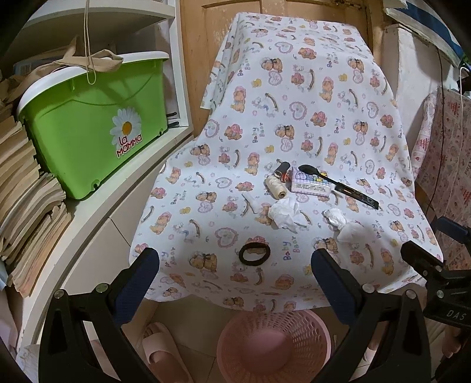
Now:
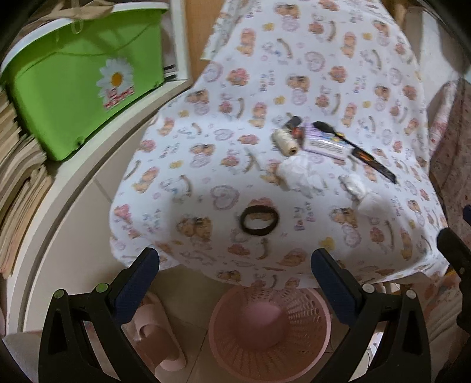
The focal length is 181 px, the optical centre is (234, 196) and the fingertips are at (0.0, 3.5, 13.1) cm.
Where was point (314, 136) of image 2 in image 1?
[300, 179]
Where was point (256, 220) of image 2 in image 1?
[252, 254]
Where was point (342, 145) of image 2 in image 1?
[324, 184]
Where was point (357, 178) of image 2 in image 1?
[337, 211]
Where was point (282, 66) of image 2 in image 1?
[270, 119]
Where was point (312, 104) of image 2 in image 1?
[298, 149]
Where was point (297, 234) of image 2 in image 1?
[285, 262]
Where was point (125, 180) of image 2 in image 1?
[142, 223]
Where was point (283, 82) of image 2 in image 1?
[272, 133]
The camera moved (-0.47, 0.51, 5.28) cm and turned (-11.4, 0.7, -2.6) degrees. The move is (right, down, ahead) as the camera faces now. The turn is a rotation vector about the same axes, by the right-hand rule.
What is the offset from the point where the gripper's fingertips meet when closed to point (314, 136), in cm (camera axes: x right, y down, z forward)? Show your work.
Same point in image 1: (300, 179)
Lens distortion: too large to triangulate
Estimated depth ~ 23.4 cm
Right of the camera ~ 11.6 cm
Down from the camera ~ -8.8 cm
From the fingertips = (right, down, depth) - fingertips = (11.6, -8.8, 23.4) - (0.0, 3.5, 13.1) = (11.6, -12.3, 10.3) cm
Between the fingers? no
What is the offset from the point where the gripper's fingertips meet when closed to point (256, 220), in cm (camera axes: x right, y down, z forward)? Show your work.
Same point in image 1: (252, 254)
Lens distortion: too large to triangulate
Estimated depth ~ 18.1 cm
Right of the camera = (x - centre x) * depth / focal length = (256 - 234) * 18.1 / 181 = 2.2 cm
Down from the camera = (y - centre y) * depth / focal length = (220 - 196) * 18.1 / 181 = 2.4 cm
From the fingertips = (right, down, depth) - fingertips = (2.2, 2.4, 18.1) - (0.0, 3.5, 13.1) = (2.2, -1.1, 5.0) cm
Between the fingers? no
